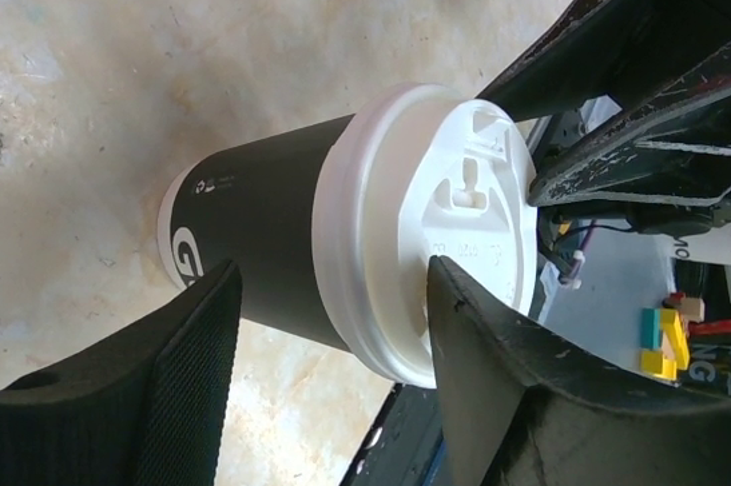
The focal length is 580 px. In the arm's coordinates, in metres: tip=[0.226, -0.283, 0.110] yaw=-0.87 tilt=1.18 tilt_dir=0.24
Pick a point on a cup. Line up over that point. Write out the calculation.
Cup: pixel (329, 203)
Where the gripper would land: (332, 271)
Error right in the image ≈ -0.006 m
Error up in the image ≈ 0.017 m
Image right, in the arm's axes = (cos(yaw), sin(yaw)) = (cos(-0.87), sin(-0.87)) = (0.645, -0.764)
Image up, in the arm's axes = (-sin(yaw), cos(yaw)) = (0.764, 0.645)
Move = error right · image right + error up · image up = -0.006 · (0.645, -0.764) + 0.017 · (0.764, 0.645) = (0.009, 0.016) m
Goal = tip + move = (0.226, -0.283) + (0.009, 0.016) = (0.235, -0.267) m
Length of the move = √(0.009² + 0.016²) = 0.018 m
Already lined up (within 0.02 m)? 0.018 < 0.02, so yes
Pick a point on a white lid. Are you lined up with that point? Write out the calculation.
White lid: pixel (428, 172)
Where the gripper would land: (332, 271)
Error right in the image ≈ 0.011 m
Error up in the image ≈ 0.025 m
Image right, in the arm's axes = (cos(yaw), sin(yaw)) = (cos(-0.87), sin(-0.87)) = (0.645, -0.764)
Image up, in the arm's axes = (-sin(yaw), cos(yaw)) = (0.764, 0.645)
Move = error right · image right + error up · image up = 0.011 · (0.645, -0.764) + 0.025 · (0.764, 0.645) = (0.026, 0.008) m
Goal = tip + move = (0.226, -0.283) + (0.026, 0.008) = (0.252, -0.275) m
Length of the move = √(0.026² + 0.008²) = 0.027 m
Lined up (within 0.02 m)? 0.027 ≥ 0.02, so no
